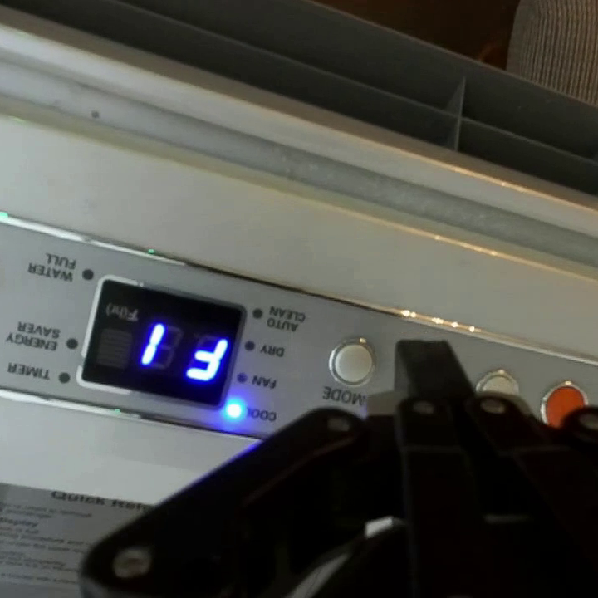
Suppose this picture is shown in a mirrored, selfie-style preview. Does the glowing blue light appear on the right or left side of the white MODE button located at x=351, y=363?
Right.
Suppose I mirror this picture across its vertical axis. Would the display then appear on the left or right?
Right.
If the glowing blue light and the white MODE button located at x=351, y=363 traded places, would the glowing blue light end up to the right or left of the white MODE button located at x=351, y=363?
Right.
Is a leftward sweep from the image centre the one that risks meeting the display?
Yes.
